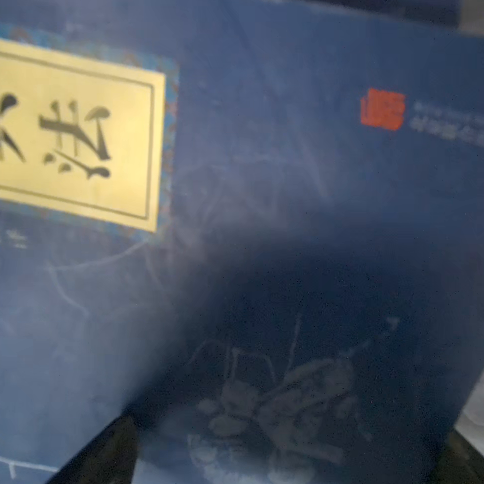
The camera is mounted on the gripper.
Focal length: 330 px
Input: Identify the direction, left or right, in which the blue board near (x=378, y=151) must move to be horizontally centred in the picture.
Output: left
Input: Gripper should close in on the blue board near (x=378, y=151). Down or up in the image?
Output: up
